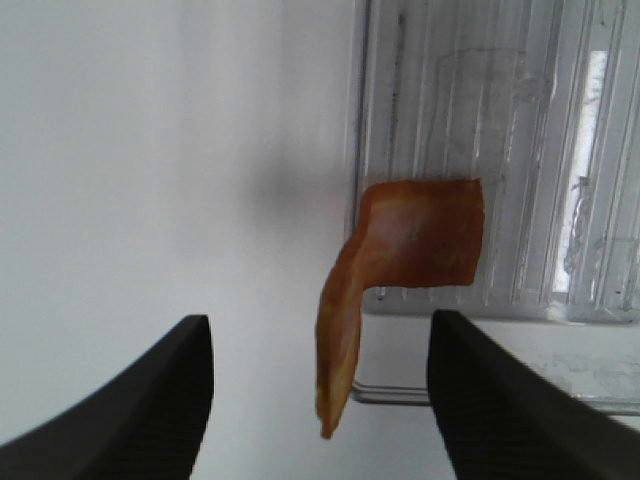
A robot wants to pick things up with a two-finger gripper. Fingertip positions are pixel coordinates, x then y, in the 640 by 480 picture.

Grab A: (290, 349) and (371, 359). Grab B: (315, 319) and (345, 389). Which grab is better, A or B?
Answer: A

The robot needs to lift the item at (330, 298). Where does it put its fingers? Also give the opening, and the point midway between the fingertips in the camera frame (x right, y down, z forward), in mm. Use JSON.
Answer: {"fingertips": [[278, 305], [386, 321]], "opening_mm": 32, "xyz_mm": [4, 28, 144]}

